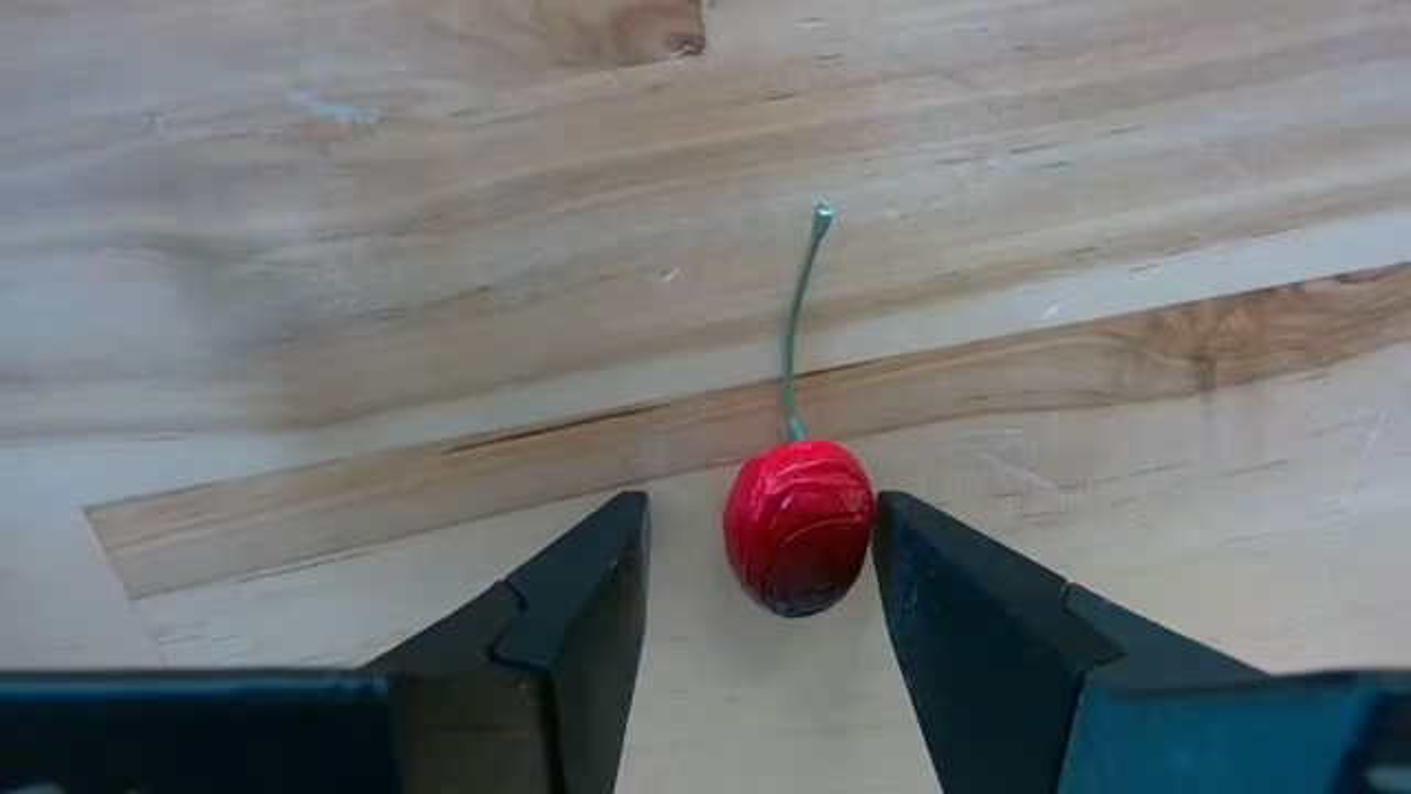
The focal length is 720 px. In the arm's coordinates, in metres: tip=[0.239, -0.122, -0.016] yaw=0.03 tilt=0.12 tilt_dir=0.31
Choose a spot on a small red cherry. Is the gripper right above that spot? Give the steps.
Small red cherry: at (799, 526)
Going straight down, the gripper lands at: (777, 527)
Offset right in the picture ≈ 0.001 m
Offset up in the picture ≈ 0.005 m
Picture right, in the arm's axes = (cos(yaw), sin(yaw)) = (cos(0.03), sin(0.03)) = (1.000, 0.030)
Picture up, in the arm's axes = (-sin(yaw), cos(yaw)) = (-0.030, 1.000)
Move = offset right × picture right + offset up × picture up = 0.001 × (1.000, 0.030) + 0.005 × (-0.030, 1.000) = (0.001, 0.005) m
Goal = tip + move = (0.239, -0.122) + (0.001, 0.005) = (0.240, -0.117) m
Length of the move = √(0.001² + 0.005²) = 0.005 m
Lined up (within 0.02 m)? 0.005 < 0.02, so yes
